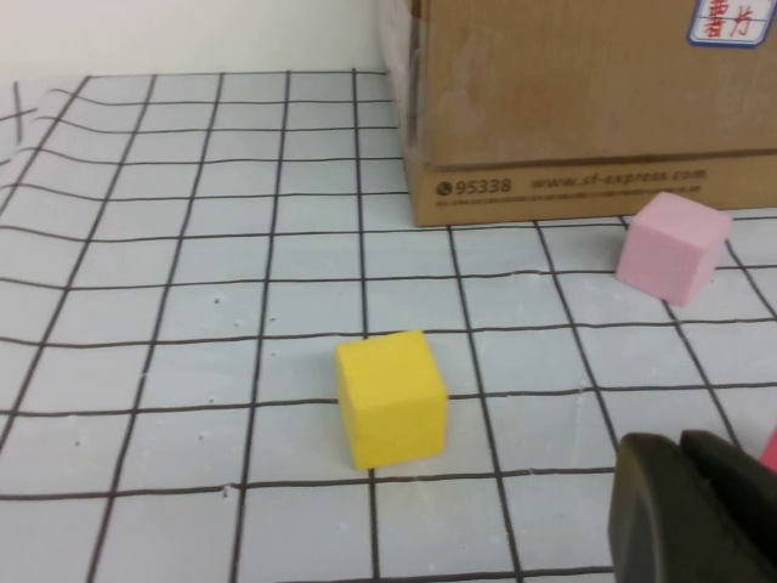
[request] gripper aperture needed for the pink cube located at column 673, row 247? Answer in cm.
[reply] 4.6
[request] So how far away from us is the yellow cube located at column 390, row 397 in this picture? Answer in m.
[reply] 0.259
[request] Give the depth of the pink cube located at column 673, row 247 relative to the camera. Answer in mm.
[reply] 339
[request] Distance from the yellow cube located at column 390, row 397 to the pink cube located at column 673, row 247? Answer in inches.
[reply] 6.5
